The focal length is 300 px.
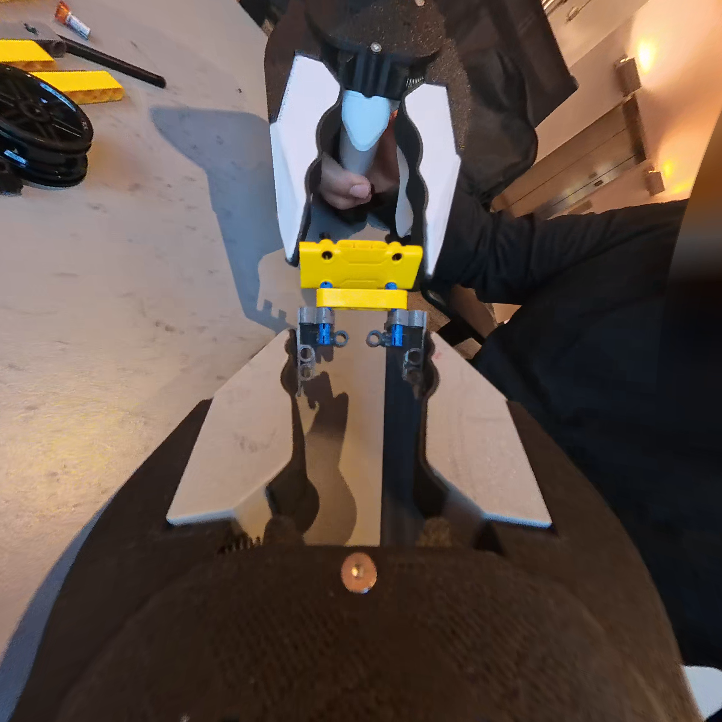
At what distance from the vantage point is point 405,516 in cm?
18.5

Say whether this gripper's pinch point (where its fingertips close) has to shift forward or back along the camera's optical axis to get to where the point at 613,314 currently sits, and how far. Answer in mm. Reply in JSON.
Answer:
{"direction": "forward", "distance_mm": 144}

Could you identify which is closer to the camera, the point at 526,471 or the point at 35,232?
the point at 526,471

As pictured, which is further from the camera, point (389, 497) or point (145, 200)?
point (389, 497)

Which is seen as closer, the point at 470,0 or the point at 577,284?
the point at 577,284

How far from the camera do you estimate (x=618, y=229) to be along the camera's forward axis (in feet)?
1.11

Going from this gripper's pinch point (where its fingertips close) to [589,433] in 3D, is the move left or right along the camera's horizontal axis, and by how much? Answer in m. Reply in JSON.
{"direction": "right", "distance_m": 0.211}

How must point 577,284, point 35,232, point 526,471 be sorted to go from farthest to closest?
1. point 577,284
2. point 35,232
3. point 526,471

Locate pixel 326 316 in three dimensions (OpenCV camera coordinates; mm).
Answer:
(-15, -19, 132)

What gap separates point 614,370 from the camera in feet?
0.92

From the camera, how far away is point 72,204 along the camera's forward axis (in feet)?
0.39

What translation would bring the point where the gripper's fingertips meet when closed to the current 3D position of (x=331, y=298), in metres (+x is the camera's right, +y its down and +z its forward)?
(-0.012, -0.012, -0.020)

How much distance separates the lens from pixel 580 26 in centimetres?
428.0

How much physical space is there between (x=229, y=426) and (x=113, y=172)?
138 mm

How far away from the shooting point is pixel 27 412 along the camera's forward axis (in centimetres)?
9.0

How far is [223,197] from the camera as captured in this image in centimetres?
17.8

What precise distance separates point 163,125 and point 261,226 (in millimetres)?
68

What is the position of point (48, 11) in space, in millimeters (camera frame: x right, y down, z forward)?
(-147, -164, 143)

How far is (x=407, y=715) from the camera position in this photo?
3.7 centimetres

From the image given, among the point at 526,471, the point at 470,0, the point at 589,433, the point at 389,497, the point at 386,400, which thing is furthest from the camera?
the point at 470,0

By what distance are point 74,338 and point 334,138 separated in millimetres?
190

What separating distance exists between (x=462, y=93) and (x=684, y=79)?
21.464 feet

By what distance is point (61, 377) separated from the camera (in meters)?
0.10

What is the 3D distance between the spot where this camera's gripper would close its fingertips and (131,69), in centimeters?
18.5

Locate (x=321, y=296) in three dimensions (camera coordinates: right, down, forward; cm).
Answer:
(-1.7, -2.8, 13.2)

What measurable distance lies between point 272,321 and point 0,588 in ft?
0.42

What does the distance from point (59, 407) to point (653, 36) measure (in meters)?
6.56
